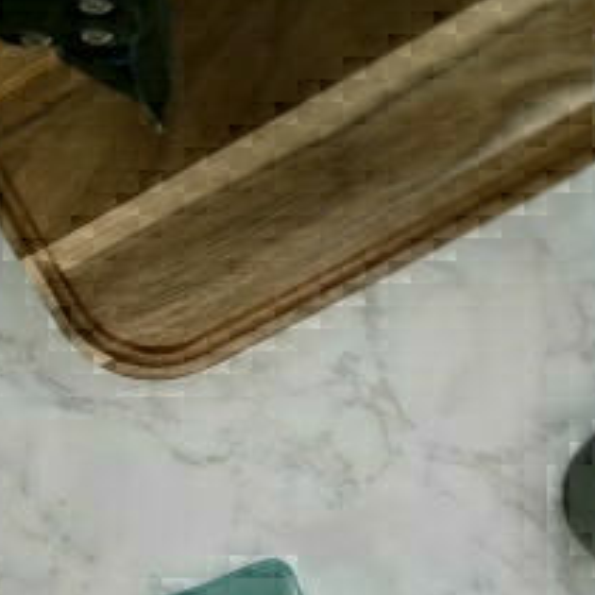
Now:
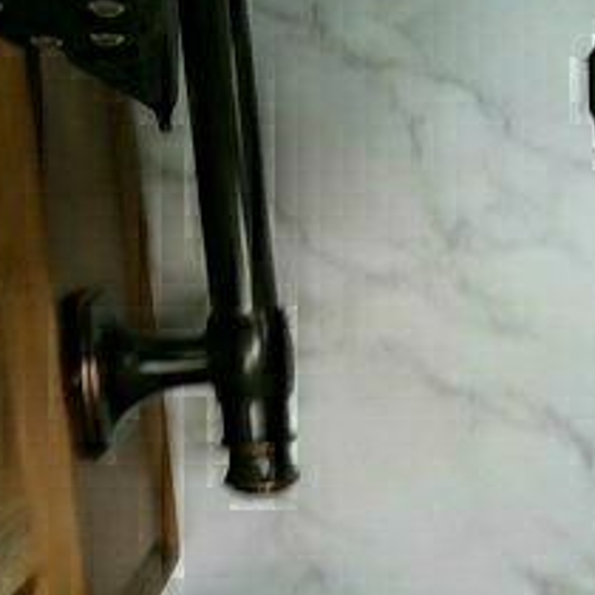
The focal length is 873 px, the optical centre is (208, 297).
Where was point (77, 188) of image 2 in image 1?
out of view
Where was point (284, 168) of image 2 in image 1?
out of view
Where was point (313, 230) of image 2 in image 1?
out of view
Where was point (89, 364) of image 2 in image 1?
out of view
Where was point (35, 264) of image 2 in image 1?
out of view
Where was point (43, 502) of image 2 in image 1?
out of view
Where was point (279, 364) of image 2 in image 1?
out of view
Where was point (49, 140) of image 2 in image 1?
out of view
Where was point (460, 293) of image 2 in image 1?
out of view
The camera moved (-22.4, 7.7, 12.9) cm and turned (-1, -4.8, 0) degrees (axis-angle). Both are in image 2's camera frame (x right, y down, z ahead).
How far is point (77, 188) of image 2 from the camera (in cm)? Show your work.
In image 1: out of view, so can't triangulate
Depth: about 27.2 cm
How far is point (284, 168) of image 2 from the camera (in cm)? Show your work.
In image 1: out of view, so can't triangulate
Depth: about 34.6 cm
